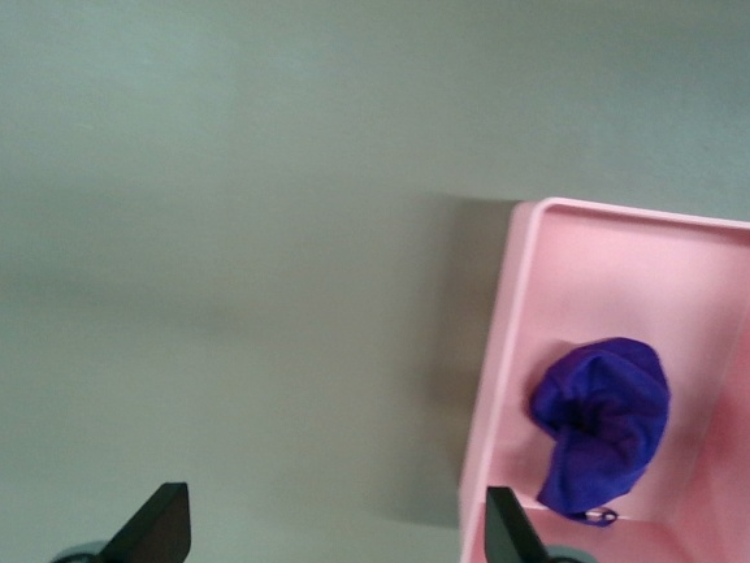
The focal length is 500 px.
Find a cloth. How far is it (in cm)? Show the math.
Position in the image: (599, 423)
Endpoints: (592, 344), (609, 500)
Size in pixels = sqrt((609 - 592)^2 + (500 - 344)^2) = 157 px
Physical size: about 13.3 cm
Distance from the camera = focal length * physical size / size in pixels = 500 * 13.3 / 157 = 42.4 cm
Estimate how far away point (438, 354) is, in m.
0.469
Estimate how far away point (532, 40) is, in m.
0.390
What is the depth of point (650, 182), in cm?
41.6
